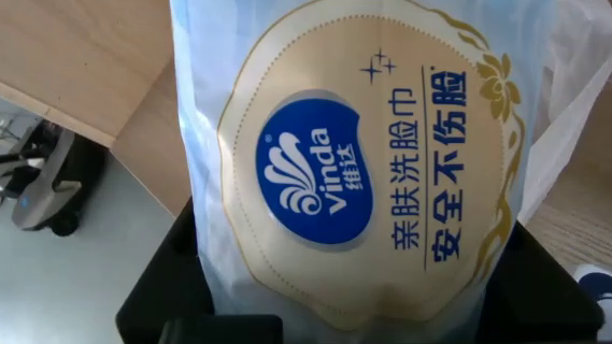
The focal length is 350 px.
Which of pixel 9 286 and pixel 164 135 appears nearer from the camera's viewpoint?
pixel 164 135

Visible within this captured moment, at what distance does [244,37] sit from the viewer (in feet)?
0.218

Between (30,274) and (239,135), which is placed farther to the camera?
(30,274)

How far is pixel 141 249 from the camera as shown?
139.6 cm

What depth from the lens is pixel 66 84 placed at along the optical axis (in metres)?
0.535

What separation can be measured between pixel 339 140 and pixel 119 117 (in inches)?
25.84

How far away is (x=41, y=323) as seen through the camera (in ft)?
5.007

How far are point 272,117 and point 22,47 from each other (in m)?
0.586

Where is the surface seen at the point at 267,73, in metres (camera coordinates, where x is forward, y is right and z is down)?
(0.066, -0.007, -0.019)

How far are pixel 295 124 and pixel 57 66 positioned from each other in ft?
1.974

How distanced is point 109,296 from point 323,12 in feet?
5.324

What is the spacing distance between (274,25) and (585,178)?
1.130 feet

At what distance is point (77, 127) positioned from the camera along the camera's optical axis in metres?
0.583

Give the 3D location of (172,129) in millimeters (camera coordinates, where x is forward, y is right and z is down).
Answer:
(565, -216, -69)

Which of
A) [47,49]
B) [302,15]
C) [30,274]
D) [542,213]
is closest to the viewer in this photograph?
[302,15]

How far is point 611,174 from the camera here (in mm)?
298

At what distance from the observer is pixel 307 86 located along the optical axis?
0.064 metres

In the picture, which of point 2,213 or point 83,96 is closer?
point 83,96

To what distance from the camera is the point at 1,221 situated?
198.2 cm

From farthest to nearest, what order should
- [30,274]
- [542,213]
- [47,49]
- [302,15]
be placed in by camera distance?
[30,274], [47,49], [542,213], [302,15]

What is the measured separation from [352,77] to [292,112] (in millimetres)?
13

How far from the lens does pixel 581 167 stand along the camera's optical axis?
30.9 centimetres

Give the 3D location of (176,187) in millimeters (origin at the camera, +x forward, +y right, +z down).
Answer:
(514, -189, 23)
